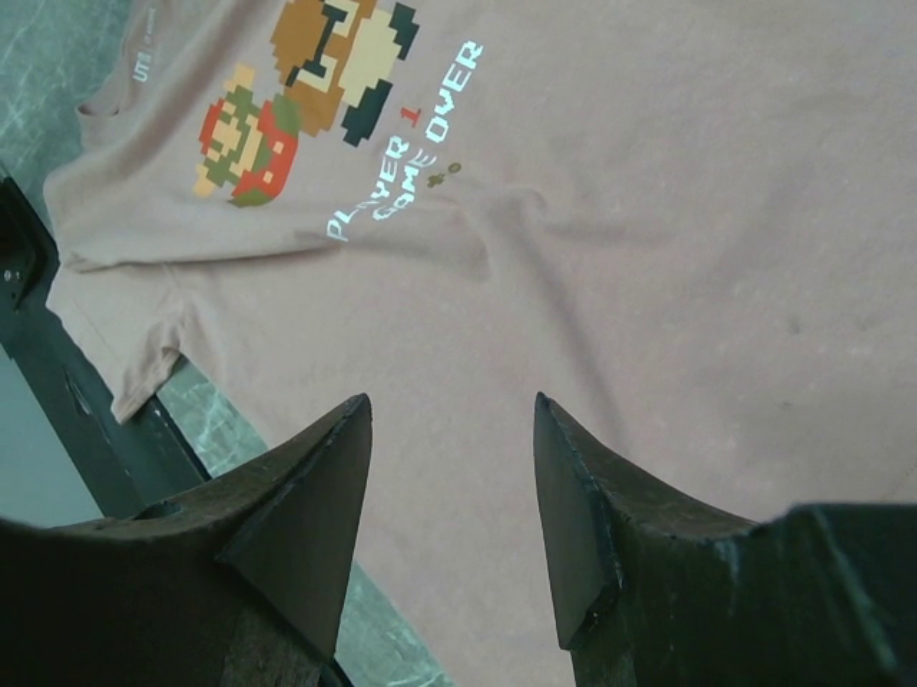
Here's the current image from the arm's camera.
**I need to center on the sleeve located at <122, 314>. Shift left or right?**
Left.

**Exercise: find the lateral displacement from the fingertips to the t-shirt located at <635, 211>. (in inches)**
Right: 3.1 in.

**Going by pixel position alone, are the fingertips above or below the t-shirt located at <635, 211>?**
Below.

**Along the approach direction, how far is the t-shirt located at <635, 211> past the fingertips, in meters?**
Around 0.129 m.

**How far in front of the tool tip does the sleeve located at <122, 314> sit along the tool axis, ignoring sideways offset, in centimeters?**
Around 22.2 cm.

